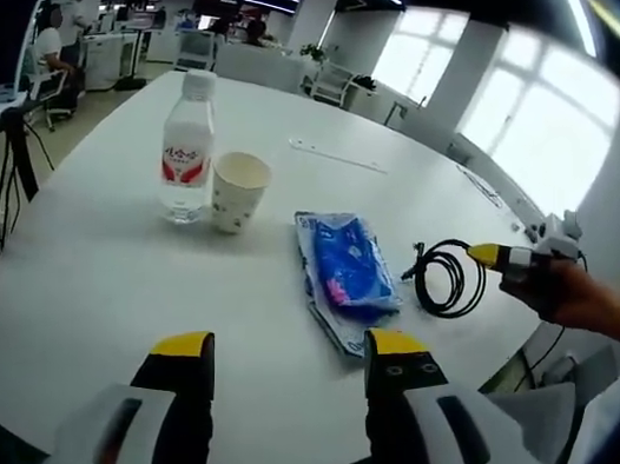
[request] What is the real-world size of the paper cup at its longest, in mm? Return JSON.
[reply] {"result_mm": 96}
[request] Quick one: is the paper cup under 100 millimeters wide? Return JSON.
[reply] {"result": true}
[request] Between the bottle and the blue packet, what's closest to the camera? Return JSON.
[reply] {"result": "bottle"}
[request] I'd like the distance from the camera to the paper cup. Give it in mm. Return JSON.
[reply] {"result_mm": 281}
